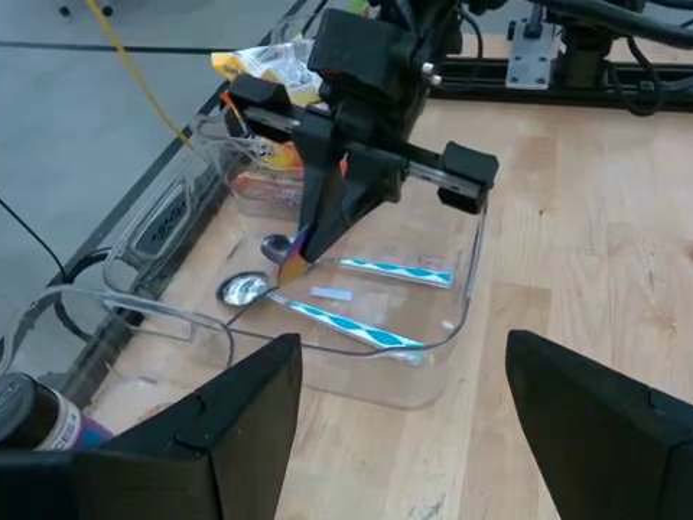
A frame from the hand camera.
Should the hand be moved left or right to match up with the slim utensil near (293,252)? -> left
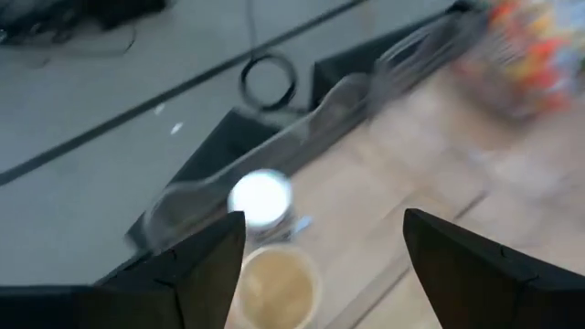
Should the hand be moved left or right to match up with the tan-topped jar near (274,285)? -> left
